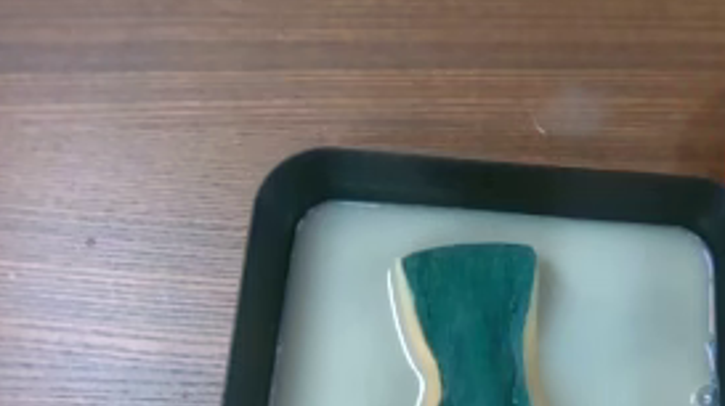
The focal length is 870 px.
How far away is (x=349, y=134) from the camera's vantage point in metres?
0.37

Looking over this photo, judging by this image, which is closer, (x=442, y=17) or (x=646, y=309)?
(x=646, y=309)

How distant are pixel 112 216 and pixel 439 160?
13.9 cm

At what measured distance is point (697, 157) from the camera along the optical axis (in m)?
0.35

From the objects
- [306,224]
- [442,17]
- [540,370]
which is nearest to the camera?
[540,370]

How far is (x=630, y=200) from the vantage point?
1.076 feet

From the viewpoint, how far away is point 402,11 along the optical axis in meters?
0.39

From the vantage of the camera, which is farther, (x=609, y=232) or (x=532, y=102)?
(x=532, y=102)

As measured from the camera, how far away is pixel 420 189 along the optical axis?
0.34m

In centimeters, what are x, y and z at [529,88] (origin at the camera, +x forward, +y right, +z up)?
(37.2, 7.4, 5.0)

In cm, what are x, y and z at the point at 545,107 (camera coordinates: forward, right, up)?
(36.8, 8.0, 4.2)

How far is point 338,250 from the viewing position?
35.2cm

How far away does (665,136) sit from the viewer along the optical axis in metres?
0.36

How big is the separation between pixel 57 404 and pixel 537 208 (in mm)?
200

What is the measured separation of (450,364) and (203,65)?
177 mm

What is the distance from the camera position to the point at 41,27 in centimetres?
40.8

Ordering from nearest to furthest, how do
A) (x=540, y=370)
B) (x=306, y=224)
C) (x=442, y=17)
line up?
(x=540, y=370) → (x=306, y=224) → (x=442, y=17)

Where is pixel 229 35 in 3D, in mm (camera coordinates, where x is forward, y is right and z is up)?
(396, -57, 75)

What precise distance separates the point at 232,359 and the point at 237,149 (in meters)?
0.10

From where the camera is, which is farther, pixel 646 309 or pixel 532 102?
pixel 532 102

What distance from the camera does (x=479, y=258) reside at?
12.43 inches

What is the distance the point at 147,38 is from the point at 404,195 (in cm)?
14.1

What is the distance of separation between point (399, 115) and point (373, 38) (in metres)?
0.04
